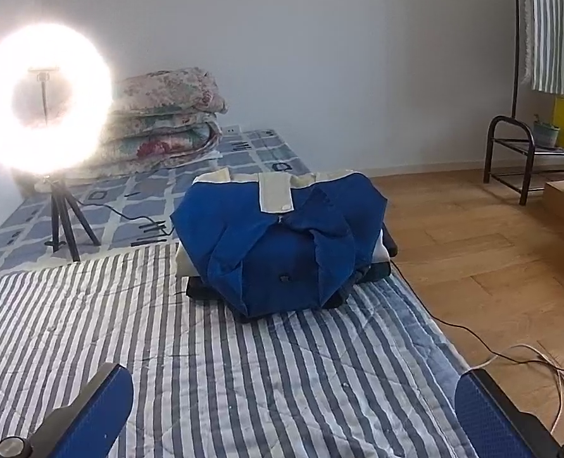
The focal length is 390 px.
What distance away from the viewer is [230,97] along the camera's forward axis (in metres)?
1.841

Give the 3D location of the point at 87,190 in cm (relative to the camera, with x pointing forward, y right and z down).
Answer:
(122.0, -66.7, -14.2)

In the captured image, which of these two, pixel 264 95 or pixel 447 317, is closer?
pixel 447 317

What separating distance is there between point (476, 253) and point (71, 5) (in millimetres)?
2092

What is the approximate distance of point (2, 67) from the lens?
599 millimetres

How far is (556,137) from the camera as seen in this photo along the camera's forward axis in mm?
1813

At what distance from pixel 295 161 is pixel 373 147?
934mm

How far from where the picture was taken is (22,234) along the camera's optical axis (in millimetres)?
941

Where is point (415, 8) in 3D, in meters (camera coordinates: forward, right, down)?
(1.806, 0.719, -1.223)

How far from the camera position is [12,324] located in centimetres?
55.3

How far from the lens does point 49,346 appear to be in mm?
501

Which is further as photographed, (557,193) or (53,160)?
(557,193)

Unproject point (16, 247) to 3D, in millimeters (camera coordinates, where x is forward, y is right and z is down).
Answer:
(866, -710, 36)

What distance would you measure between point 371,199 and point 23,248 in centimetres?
85.6

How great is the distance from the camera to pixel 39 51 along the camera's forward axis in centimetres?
62.5

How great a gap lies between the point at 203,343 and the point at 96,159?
1.020 m

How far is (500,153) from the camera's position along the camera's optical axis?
2131 millimetres

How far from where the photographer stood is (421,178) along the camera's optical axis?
2086mm

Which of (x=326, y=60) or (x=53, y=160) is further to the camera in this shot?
(x=326, y=60)

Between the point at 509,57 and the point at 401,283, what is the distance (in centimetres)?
221.6

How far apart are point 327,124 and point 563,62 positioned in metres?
1.426

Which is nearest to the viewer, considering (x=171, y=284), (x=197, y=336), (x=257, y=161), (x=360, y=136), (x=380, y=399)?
(x=380, y=399)

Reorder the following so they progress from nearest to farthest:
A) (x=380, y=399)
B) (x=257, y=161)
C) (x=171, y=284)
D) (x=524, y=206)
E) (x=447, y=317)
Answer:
(x=380, y=399), (x=171, y=284), (x=447, y=317), (x=257, y=161), (x=524, y=206)
